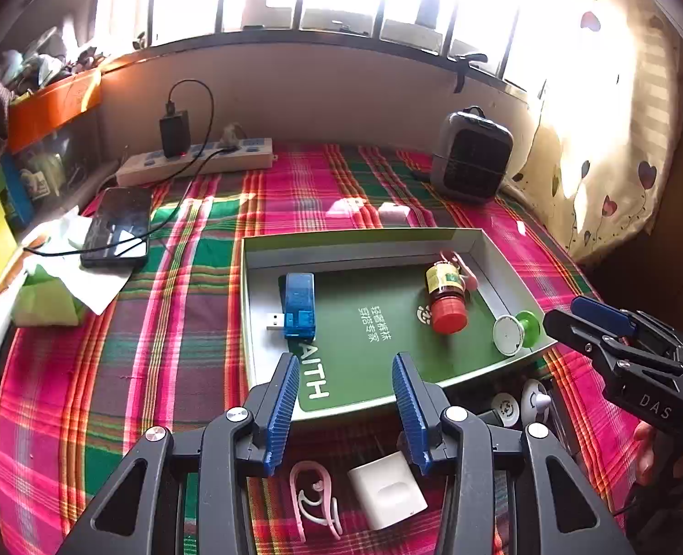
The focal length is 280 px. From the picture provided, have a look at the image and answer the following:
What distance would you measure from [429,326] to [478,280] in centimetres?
9.3

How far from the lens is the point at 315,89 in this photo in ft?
1.362

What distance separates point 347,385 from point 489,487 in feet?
0.444

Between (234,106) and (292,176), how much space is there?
208 millimetres

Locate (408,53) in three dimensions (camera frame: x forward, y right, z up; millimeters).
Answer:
(379, 119, 406)

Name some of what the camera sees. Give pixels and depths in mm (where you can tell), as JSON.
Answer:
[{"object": "power strip", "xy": [243, 161], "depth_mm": 364}, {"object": "pink clip", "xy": [463, 269]}, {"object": "red cap", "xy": [449, 317], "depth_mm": 194}, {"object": "white-and-green spool", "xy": [516, 333], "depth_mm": 189}, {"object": "white block", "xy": [388, 489], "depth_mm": 115}, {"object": "shallow white-walled tray", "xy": [344, 235], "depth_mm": 236}]

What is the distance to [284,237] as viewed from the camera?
0.728 ft

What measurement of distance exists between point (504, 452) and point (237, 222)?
288mm

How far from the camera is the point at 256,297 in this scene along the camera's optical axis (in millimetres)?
214

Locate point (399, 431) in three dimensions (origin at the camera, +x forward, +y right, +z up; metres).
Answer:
(0.157, 0.037, -0.098)

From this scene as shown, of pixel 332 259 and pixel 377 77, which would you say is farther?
pixel 377 77

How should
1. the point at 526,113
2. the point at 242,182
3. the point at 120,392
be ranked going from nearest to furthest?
the point at 120,392 → the point at 242,182 → the point at 526,113

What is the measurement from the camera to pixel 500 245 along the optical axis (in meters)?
0.329

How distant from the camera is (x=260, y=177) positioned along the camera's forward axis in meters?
0.357

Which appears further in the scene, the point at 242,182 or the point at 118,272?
the point at 242,182

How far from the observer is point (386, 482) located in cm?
11.8

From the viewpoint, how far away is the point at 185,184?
13.05 inches

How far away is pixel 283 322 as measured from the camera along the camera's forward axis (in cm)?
19.3
